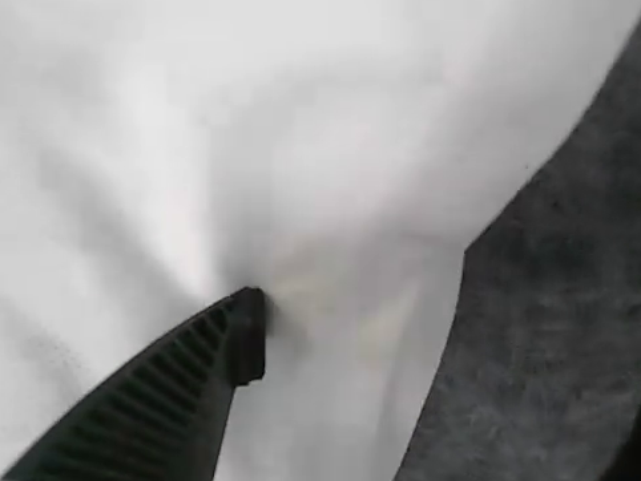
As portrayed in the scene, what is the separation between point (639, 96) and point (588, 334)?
54 mm

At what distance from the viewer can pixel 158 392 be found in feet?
0.319

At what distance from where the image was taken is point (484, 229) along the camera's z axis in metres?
0.133

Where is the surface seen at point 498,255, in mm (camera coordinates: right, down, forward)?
(40, 3, 135)

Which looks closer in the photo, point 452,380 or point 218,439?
point 218,439

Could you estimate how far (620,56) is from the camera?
124 mm

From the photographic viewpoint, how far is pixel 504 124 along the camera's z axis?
0.127 metres

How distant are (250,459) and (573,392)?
0.259 feet

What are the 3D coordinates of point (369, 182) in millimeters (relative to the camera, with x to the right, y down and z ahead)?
(11, -13, 130)

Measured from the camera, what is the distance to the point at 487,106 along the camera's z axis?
0.126 m

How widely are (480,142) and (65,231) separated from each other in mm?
92

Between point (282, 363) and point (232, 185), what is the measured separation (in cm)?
4.4

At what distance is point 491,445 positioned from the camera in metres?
0.149

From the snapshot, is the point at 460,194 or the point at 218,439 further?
the point at 460,194

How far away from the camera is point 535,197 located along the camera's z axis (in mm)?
132

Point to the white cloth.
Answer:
(202,93)

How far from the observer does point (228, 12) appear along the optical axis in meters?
0.120
